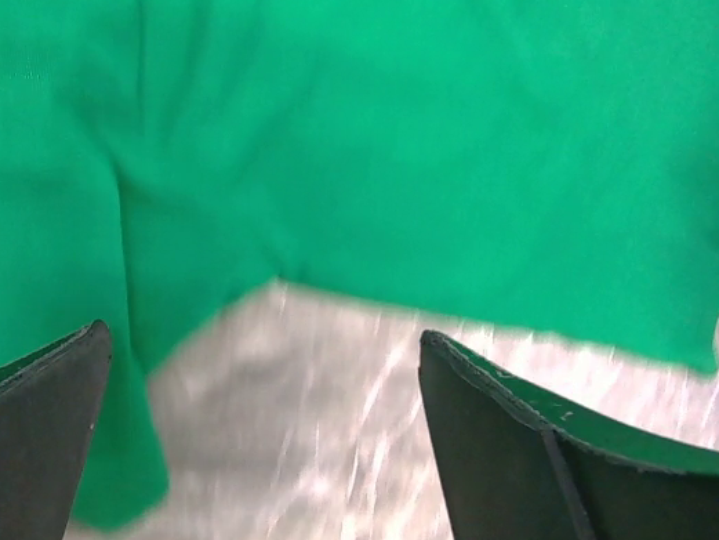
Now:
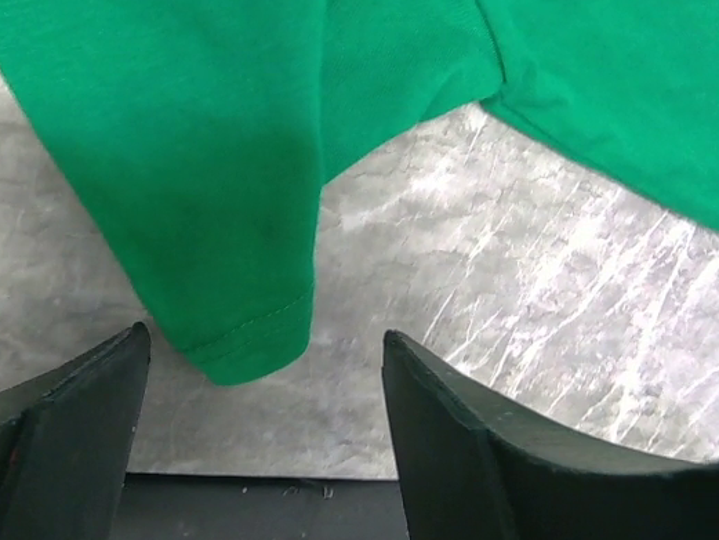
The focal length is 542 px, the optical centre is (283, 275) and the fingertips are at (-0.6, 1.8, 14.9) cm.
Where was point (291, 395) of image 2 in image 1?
[173, 537]
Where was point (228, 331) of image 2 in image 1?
[96, 489]
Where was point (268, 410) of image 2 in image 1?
out of view
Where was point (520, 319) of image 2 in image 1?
[361, 433]
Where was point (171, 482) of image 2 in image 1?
out of view
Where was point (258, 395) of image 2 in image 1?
out of view
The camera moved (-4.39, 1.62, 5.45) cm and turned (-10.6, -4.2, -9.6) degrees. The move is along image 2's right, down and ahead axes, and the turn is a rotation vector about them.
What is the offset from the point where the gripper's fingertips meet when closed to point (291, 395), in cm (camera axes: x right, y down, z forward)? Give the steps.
In image 1: (173, 537)
Lens distortion: small
Without the rotation = (173, 537) rotated by (10.6, 4.2, 9.6) degrees = (189, 403)
Parallax in x = 189 − 291 = -102 px
Pixels from centre = 189 − 283 = -94 px
Depth = (focal length × move right − pixels from centre × move ahead) ÷ parallax = (542 × (-4.39) − (-94) × 5.45) ÷ (-102) = (-2379.38 − (-512.3)) ÷ (-102) = -1867.08 ÷ (-102) = 18.3 cm
Right of the camera = (x − centre x) × depth ÷ focal length = (291 − 283) × 18.3 ÷ 542 = 0.3 cm
Down from the camera = (y − centre y) × depth ÷ focal length = (395 − 275) × 18.3 ÷ 542 = 4.1 cm
From the fingertips = (right, down, depth) − fingertips = (0.3, 4.1, 18.3) − (-0.6, 1.8, 14.9) = (0.9, 2.3, 3.4) cm
Would closing now pinch that exact spot? no
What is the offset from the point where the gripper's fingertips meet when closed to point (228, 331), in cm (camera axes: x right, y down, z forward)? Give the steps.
In image 1: (96, 489)
Lens distortion: small
Without the rotation = (96, 489) rotated by (10.6, 4.2, 9.6) degrees = (125, 349)
Parallax in x = 125 − 228 = -103 px
Pixels from centre = 125 − 283 = -158 px
Depth = (focal length × move right − pixels from centre × move ahead) ÷ parallax = (542 × (-4.39) − (-158) × 5.45) ÷ (-103) = (-2379.38 − (-861.1)) ÷ (-103) = -1518.28 ÷ (-103) = 14.7 cm
Right of the camera = (x − centre x) × depth ÷ focal length = (228 − 283) × 14.7 ÷ 542 = -1.5 cm
Down from the camera = (y − centre y) × depth ÷ focal length = (331 − 275) × 14.7 ÷ 542 = 1.5 cm
From the fingertips = (right, down, depth) − fingertips = (-1.5, 1.5, 14.7) − (-0.6, 1.8, 14.9) = (-0.9, -0.3, -0.2) cm
Would closing now pinch that exact spot? yes
